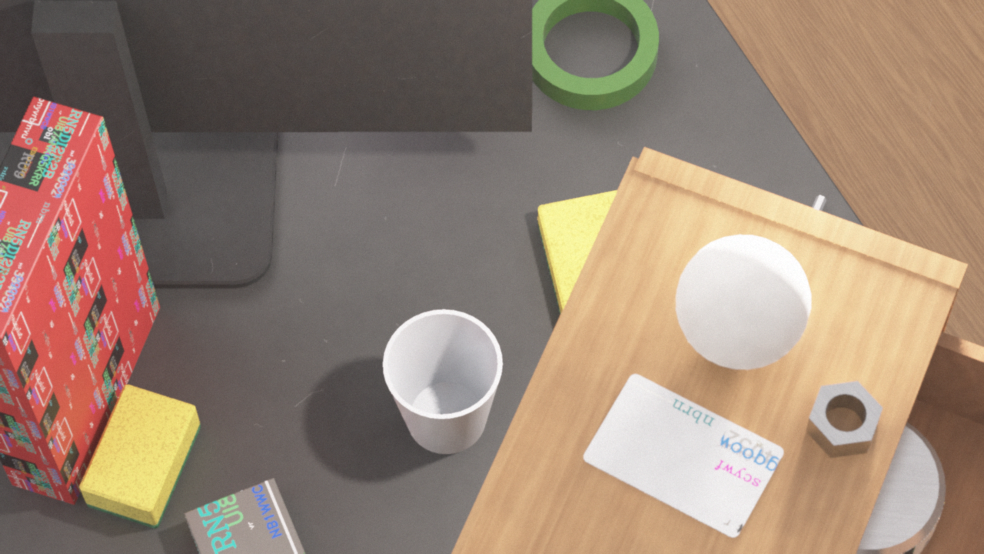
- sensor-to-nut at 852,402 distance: 1.3 m.
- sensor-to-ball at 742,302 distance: 1.2 m.
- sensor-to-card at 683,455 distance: 1.3 m.
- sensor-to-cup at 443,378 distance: 1.9 m.
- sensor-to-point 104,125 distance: 1.7 m.
